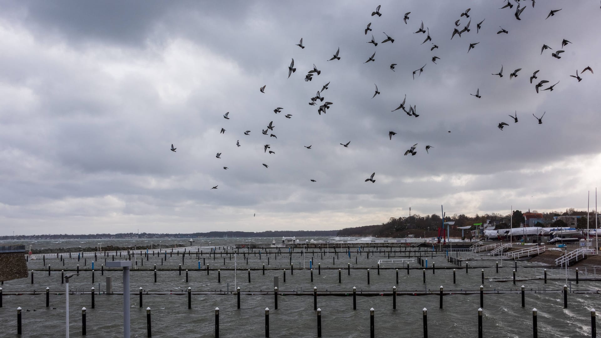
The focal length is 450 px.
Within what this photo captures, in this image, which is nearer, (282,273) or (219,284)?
(219,284)

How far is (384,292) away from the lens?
45500 mm

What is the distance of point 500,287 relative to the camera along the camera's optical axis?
49281mm

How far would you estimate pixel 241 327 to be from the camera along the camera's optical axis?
3366 cm

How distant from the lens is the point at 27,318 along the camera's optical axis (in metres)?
37.2

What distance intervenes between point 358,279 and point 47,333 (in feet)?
134

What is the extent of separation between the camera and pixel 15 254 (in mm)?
50969

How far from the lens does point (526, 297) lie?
1706 inches

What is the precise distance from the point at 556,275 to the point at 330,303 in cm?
3726

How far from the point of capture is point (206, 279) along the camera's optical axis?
66.8 metres

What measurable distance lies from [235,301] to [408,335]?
19179mm

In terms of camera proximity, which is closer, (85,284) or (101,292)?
(101,292)

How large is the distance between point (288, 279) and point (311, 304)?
2255 centimetres

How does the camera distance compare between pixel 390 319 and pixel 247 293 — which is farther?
pixel 247 293

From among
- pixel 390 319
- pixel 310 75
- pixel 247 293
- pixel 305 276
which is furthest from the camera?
pixel 305 276

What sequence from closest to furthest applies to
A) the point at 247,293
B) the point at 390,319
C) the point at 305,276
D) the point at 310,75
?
the point at 310,75 → the point at 390,319 → the point at 247,293 → the point at 305,276

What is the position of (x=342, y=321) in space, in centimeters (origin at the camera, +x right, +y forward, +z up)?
(334, 3538, -1207)

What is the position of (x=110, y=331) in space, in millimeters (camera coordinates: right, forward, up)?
(-14043, 32906, -12012)

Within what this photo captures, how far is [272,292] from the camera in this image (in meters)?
46.2

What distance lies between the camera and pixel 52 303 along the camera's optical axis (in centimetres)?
4347

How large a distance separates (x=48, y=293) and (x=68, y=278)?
2833 centimetres

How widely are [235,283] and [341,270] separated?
19.8 metres

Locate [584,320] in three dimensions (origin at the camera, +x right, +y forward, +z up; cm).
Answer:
(2172, 3409, -1161)
